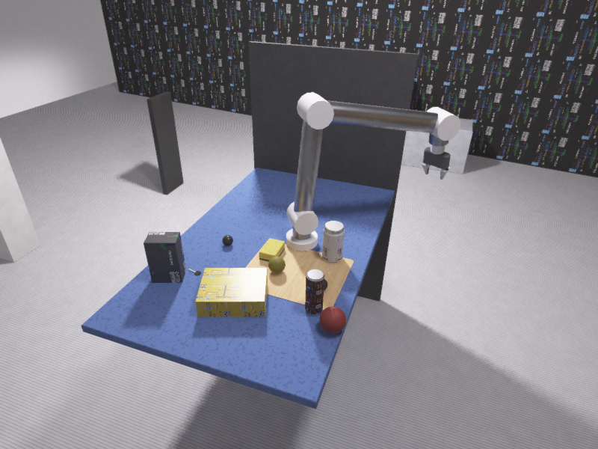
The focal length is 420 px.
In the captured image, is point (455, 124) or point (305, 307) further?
point (455, 124)

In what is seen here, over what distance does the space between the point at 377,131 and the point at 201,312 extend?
43.16 inches

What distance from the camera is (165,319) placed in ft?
3.966

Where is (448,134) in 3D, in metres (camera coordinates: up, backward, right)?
(0.306, -1.412, 0.508)

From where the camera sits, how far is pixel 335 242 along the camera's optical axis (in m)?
1.395

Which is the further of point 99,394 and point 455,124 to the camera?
point 99,394

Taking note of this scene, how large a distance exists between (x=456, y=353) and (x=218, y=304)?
4.312 ft

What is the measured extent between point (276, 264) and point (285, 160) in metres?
0.821

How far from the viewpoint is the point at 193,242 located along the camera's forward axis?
5.061ft

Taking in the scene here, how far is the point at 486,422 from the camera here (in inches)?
66.21

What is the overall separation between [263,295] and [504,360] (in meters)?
1.370

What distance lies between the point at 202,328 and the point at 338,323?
1.270 feet

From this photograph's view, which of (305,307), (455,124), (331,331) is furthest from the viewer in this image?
(455,124)

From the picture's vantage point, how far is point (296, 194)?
4.694 ft

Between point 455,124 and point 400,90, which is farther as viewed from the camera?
point 400,90

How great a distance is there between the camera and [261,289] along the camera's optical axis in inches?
48.57

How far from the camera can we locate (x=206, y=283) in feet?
4.111

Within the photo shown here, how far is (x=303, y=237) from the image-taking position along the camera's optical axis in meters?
1.499

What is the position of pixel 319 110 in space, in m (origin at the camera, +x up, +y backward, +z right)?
(0.343, -1.253, 0.062)

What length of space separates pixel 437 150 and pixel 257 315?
85.4cm

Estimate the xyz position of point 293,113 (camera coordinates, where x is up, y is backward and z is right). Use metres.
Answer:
(0.510, -1.912, -0.026)

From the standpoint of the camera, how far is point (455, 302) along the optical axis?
2.283 metres

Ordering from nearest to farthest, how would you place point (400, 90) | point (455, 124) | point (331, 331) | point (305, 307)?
point (331, 331), point (305, 307), point (455, 124), point (400, 90)
